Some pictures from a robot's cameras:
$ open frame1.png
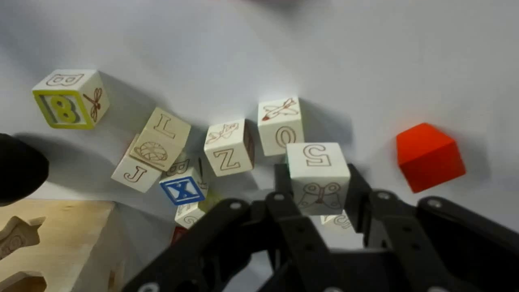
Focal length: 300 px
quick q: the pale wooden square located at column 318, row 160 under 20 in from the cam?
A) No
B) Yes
B
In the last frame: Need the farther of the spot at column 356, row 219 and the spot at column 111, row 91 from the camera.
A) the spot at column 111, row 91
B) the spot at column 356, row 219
A
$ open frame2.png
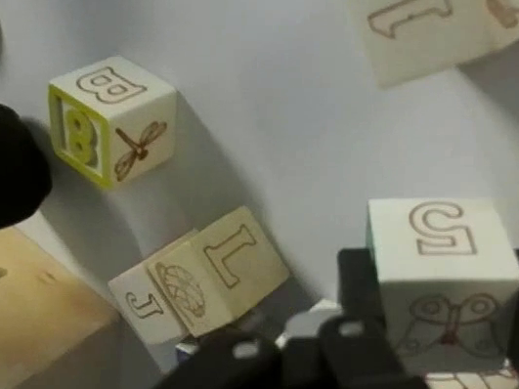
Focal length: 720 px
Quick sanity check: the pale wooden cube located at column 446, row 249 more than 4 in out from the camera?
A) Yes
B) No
A
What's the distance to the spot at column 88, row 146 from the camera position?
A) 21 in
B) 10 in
B
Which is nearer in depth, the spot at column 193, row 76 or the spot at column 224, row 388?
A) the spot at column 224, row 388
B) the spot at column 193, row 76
A
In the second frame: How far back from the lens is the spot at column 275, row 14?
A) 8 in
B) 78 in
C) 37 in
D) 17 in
A
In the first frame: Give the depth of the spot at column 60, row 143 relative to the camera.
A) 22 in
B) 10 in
B
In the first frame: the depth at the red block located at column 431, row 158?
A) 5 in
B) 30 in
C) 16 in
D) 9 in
D
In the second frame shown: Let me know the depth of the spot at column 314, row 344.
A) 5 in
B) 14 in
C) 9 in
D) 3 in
A
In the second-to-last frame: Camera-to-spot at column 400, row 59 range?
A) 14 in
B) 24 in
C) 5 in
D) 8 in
D
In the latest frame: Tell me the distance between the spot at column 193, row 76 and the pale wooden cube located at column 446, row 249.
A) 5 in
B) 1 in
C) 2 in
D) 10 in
A
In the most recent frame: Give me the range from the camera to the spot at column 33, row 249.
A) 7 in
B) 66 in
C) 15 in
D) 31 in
C
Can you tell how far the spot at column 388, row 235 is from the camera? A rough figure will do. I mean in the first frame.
4 in
